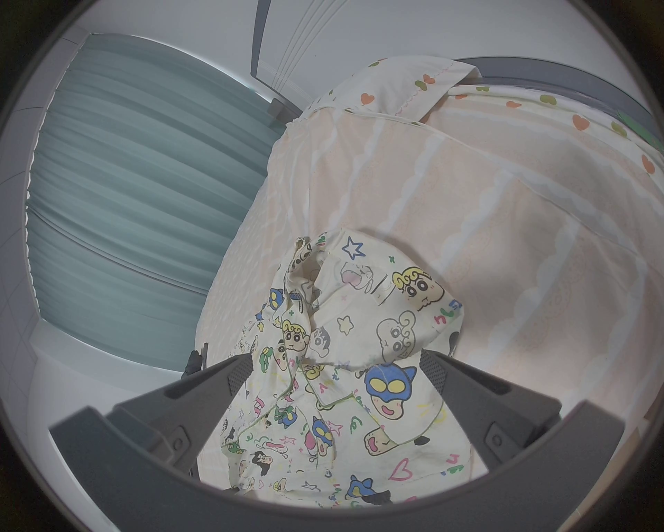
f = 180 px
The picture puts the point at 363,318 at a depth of 0.179 m.
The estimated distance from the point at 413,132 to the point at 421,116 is 0.130 m.
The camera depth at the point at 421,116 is 0.219 m.
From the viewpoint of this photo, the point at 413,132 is 0.157 m away.
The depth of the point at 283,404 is 0.217 m.
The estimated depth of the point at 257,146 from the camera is 1.203 m.
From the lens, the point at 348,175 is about 0.227 m away.
